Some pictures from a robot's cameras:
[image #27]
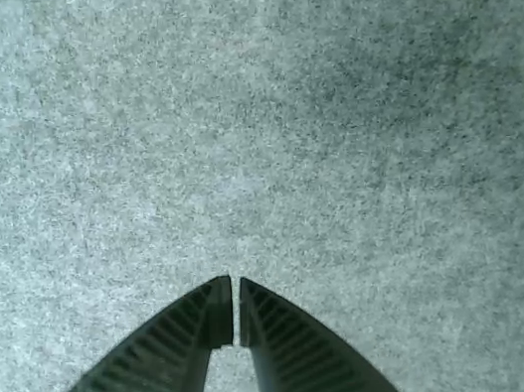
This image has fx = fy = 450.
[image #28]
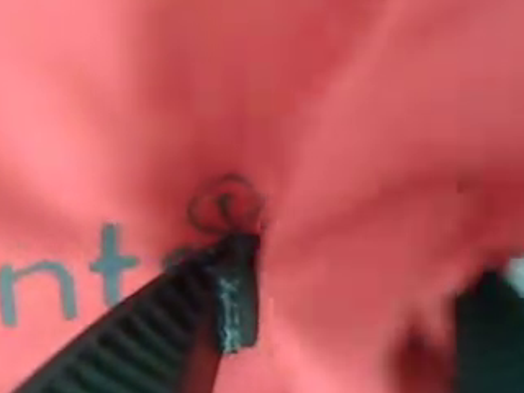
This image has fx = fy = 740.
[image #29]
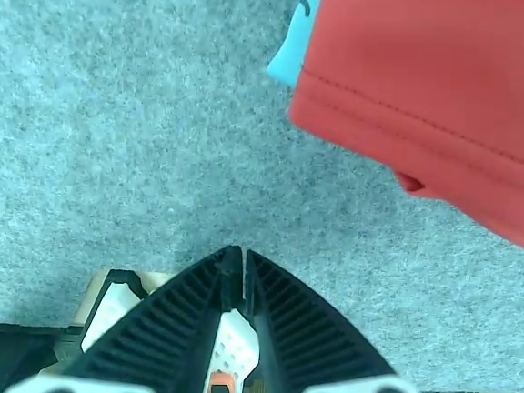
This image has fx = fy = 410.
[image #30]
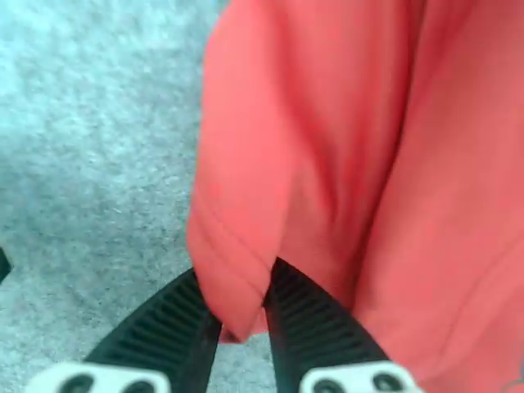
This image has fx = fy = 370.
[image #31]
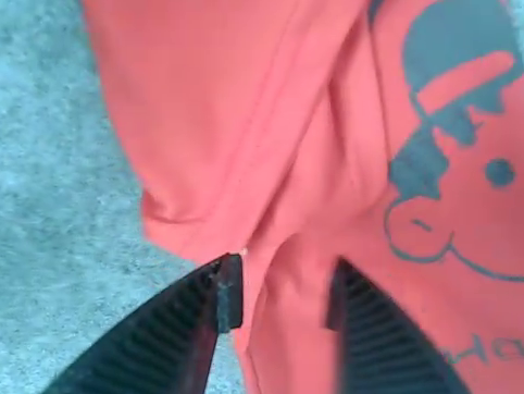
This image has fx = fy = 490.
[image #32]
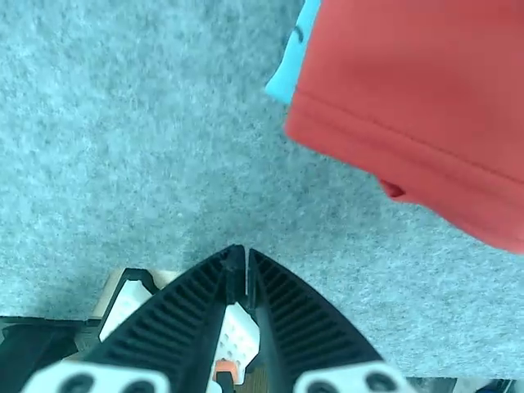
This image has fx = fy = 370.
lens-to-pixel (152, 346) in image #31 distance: 0.10 m
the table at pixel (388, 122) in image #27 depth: 0.20 m
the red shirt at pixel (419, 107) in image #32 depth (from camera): 0.11 m
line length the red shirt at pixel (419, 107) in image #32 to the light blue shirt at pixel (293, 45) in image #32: 0.05 m
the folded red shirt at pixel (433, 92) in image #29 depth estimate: 0.11 m
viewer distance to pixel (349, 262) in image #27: 0.22 m
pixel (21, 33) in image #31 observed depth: 0.16 m
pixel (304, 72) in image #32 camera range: 0.12 m
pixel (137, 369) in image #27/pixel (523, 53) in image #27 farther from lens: Pixel (523, 53) in image #27
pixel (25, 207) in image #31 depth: 0.19 m
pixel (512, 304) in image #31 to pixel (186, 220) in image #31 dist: 0.13 m
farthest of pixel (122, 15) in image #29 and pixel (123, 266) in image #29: Pixel (123, 266) in image #29
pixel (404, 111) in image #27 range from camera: 0.20 m
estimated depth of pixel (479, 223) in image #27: 0.21 m
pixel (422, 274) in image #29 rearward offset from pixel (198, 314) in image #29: 0.12 m
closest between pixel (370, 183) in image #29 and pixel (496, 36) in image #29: Pixel (496, 36) in image #29
